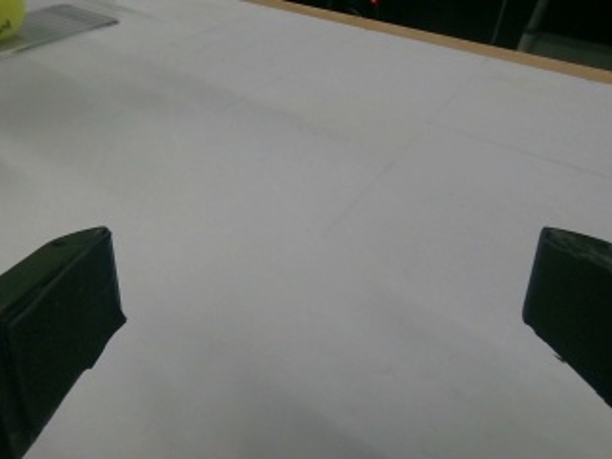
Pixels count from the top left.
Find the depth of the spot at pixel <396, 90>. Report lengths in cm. ~30.8 cm
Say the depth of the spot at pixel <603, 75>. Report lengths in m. ~0.373 m
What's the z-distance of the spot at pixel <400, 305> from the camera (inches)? ~6.4 in
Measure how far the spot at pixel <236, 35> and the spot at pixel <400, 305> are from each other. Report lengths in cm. ~32.1 cm
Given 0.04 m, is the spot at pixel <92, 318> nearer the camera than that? no
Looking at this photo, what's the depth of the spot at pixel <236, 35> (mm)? ~383 mm
